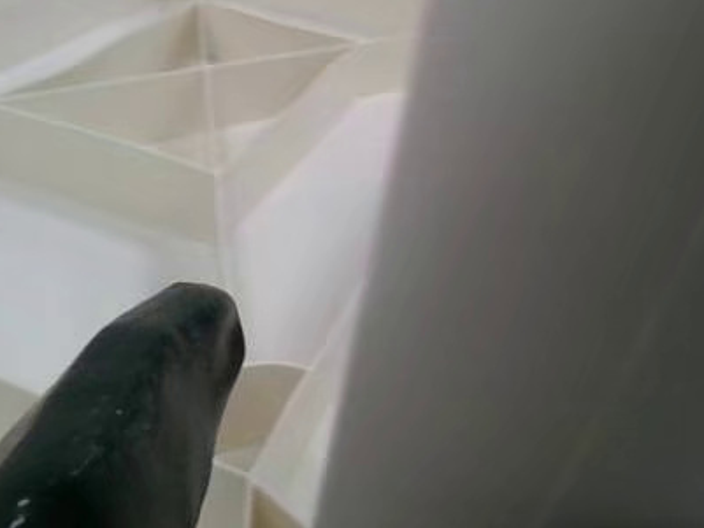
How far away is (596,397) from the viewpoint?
6.3cm

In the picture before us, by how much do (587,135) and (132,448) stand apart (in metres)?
0.048

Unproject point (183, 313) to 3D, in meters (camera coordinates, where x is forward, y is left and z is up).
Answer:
(0.088, 0.020, -0.006)

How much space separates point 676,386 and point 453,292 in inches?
0.84

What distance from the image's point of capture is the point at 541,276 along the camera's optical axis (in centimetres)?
6.2

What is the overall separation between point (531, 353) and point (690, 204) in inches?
0.77

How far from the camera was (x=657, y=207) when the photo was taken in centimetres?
5.5

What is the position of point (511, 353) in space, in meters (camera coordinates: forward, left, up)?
(0.066, -0.015, -0.008)

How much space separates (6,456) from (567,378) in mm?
49

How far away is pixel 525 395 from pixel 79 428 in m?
0.040

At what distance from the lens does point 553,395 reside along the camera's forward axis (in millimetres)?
65

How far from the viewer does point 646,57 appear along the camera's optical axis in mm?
52

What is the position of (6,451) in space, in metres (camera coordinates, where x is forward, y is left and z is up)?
(0.062, 0.029, -0.016)

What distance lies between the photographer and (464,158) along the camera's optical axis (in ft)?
0.211

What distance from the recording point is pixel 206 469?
84mm

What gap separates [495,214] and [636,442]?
24 millimetres

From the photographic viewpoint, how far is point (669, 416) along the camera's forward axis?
6.1 cm

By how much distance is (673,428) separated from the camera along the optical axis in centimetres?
6.1
